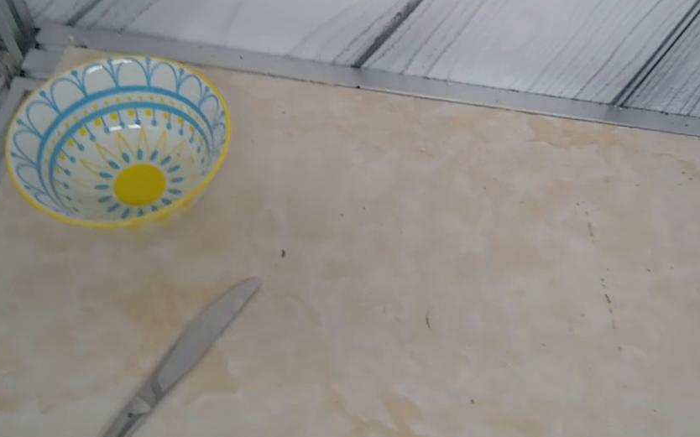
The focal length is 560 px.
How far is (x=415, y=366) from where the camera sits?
0.327 metres

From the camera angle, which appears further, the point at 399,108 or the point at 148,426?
the point at 399,108

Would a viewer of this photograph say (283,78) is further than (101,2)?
Yes

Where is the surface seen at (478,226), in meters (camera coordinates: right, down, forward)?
(0.090, 0.006, 0.384)

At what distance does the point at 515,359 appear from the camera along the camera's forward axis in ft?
1.103

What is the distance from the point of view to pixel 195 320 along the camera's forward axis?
1.068ft

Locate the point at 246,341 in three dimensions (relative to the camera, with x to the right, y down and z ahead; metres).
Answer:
(-0.058, 0.067, 0.324)

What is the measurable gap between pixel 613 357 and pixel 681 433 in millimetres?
52

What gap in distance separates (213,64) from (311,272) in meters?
0.178

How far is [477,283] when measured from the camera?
360 mm

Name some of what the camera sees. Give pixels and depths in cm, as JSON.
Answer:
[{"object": "knife", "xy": [178, 363], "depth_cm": 31.3}, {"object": "patterned bowl", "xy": [117, 142], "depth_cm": 37.8}]

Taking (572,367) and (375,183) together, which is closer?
(572,367)

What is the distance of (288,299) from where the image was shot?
0.341 meters

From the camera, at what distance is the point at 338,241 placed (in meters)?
0.365

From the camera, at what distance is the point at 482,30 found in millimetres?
411

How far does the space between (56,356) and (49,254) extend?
0.198 feet

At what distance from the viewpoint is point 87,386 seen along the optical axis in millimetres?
303

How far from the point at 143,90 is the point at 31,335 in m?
0.156
